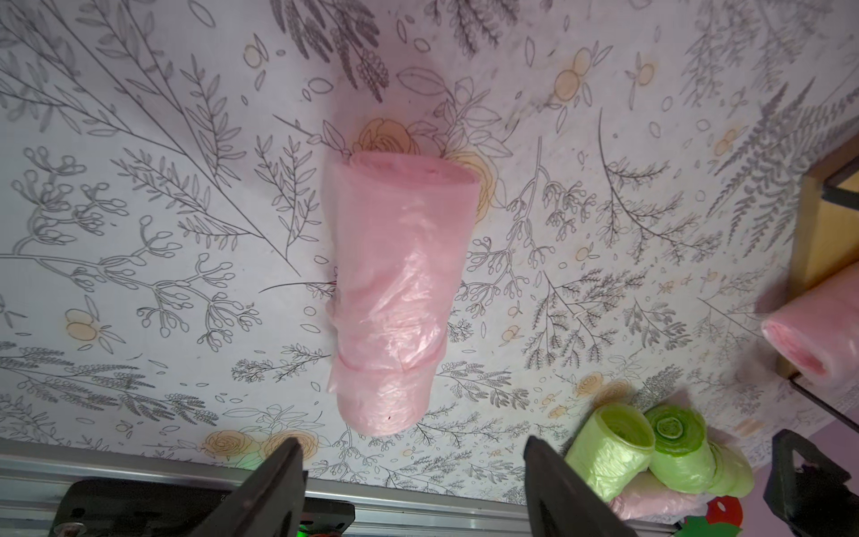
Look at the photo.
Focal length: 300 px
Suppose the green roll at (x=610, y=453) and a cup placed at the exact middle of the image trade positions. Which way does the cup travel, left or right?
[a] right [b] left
a
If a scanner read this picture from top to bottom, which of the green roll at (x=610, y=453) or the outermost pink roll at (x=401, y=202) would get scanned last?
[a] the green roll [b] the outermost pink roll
a
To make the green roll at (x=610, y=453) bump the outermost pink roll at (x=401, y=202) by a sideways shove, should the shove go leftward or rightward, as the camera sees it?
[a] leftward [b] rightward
a
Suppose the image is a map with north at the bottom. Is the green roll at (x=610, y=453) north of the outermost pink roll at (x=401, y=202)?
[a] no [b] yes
b
